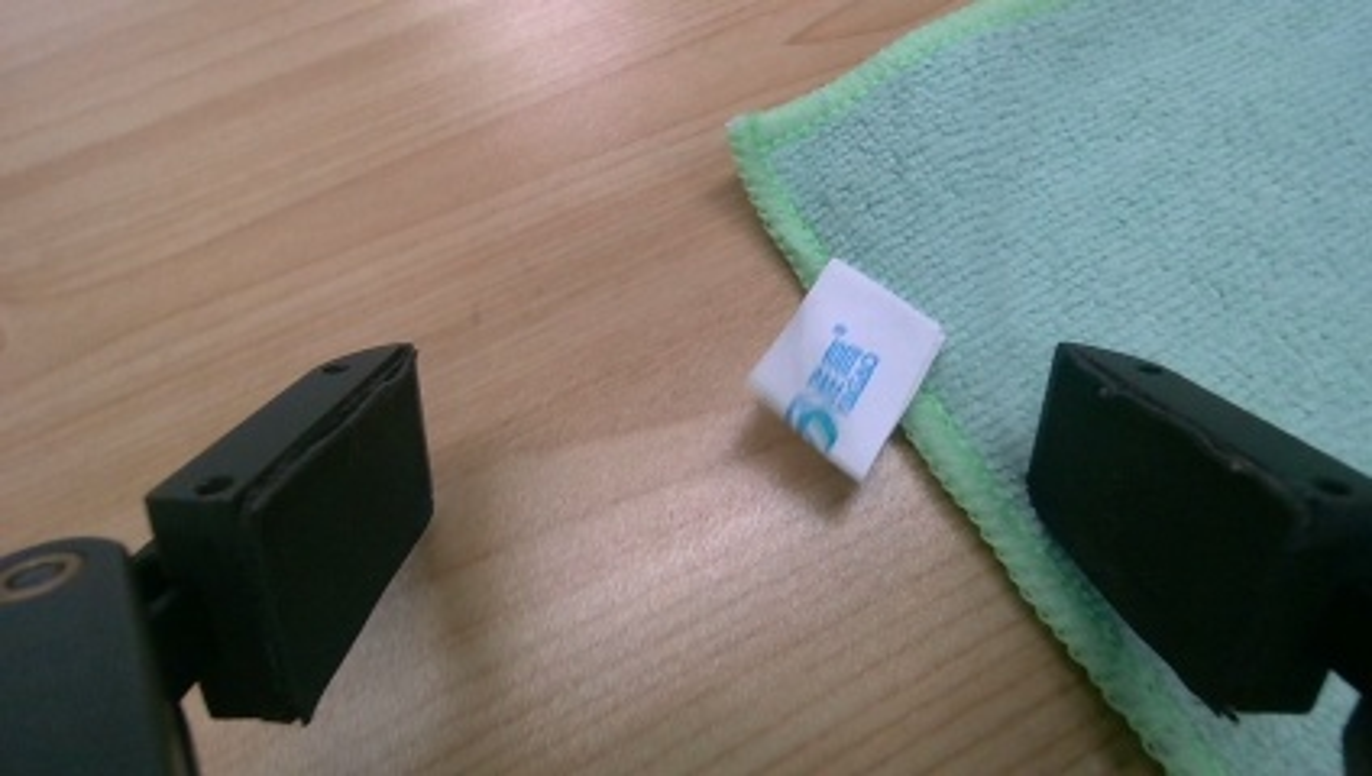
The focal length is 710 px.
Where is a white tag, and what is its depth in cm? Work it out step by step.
Pixel: (846, 363)
Edge pixels: (801, 434), (894, 295)
Size in the image = sqrt((894 - 801)^2 + (434 - 295)^2) = 167 px
Physical size ≈ 2.4 cm
Distance from the camera = focal length * physical size / size in the image = 710 * 2.4 / 167 = 10.2 cm
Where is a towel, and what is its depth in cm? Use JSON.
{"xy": [1082, 166], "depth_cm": 12.3}
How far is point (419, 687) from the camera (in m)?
0.093
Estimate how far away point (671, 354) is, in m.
0.113
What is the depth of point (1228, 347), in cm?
9.9
